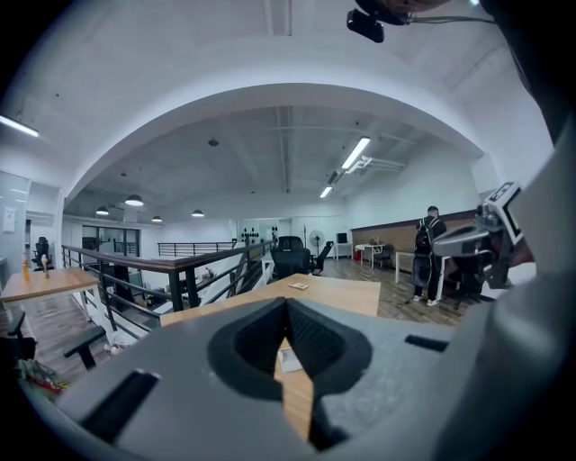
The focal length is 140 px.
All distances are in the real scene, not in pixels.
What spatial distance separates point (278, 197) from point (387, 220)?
13.366 ft

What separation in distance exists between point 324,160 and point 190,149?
3.750 meters

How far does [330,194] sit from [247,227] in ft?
12.472

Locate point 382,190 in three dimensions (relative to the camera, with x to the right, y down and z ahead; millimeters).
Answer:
(3063, -1275, 3744)

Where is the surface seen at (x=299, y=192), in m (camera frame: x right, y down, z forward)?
(0.507, -1.608, 5.613)

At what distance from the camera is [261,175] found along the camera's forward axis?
4595mm

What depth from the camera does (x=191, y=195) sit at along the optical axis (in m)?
5.100

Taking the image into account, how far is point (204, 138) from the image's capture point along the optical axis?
2498 millimetres

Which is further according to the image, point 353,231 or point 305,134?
point 353,231

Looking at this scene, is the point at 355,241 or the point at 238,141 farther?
the point at 355,241

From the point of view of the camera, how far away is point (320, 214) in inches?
221.50

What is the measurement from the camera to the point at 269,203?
17.873ft

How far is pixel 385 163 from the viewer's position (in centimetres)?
268.0

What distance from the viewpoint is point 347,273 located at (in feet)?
12.291

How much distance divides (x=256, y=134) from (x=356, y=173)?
2.865m

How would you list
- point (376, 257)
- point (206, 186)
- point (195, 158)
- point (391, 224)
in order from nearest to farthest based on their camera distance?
point (195, 158)
point (391, 224)
point (376, 257)
point (206, 186)

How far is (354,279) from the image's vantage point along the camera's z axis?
313.5cm

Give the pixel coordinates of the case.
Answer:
[291, 360]
